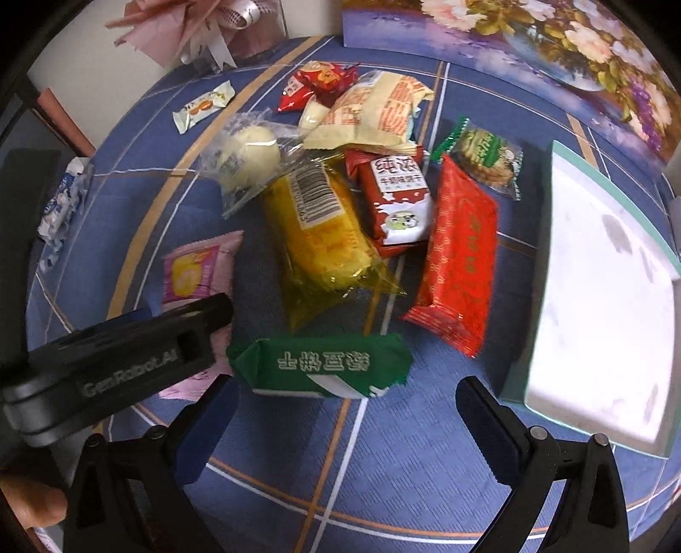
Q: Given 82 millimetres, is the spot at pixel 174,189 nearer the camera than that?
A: No.
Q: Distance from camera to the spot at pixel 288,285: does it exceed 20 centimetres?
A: No.
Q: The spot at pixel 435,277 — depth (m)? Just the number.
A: 0.124
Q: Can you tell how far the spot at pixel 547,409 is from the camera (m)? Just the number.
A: 0.125
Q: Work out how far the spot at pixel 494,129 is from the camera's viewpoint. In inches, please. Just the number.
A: 7.5
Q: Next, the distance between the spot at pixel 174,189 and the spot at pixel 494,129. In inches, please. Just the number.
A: 12.8
